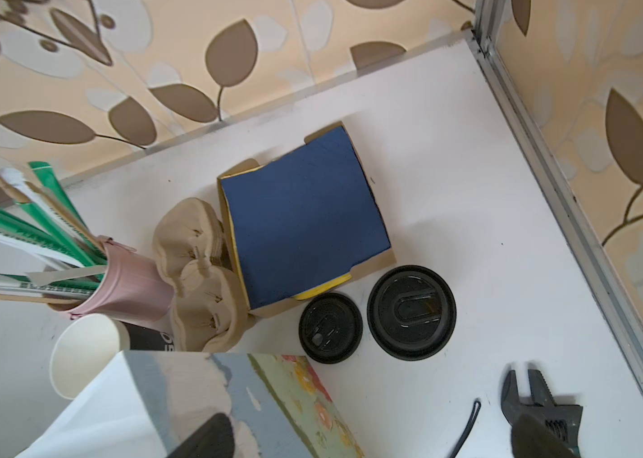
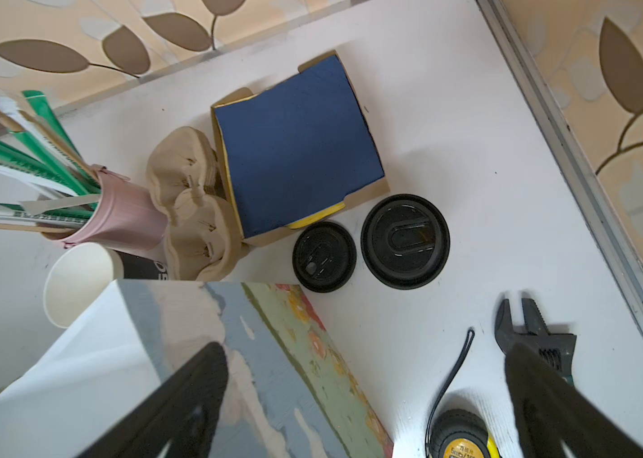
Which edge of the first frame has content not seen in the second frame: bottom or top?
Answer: top
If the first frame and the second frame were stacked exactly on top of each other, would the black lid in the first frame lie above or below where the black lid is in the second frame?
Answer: below
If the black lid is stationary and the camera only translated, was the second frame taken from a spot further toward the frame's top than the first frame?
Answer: no
